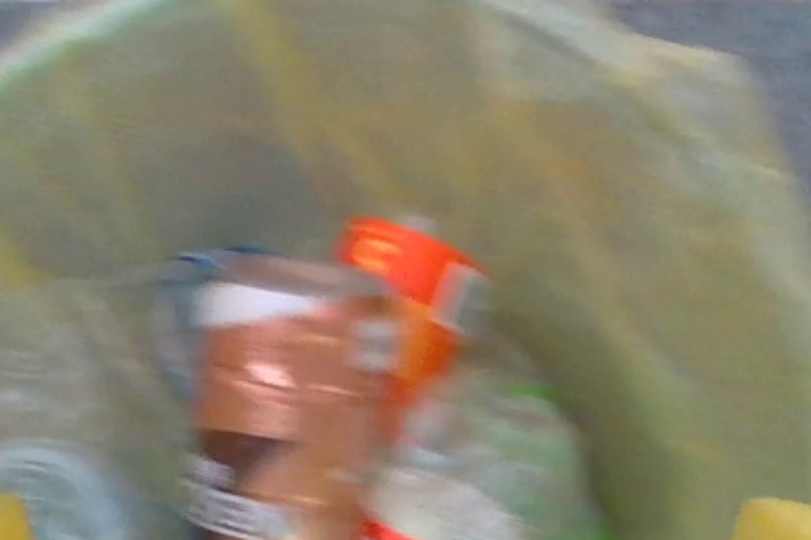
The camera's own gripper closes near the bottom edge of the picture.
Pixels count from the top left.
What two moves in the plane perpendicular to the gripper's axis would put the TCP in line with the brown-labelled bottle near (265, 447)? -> left by 0.032 m / down by 0.079 m
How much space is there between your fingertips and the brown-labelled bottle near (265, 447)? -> 0.136 m
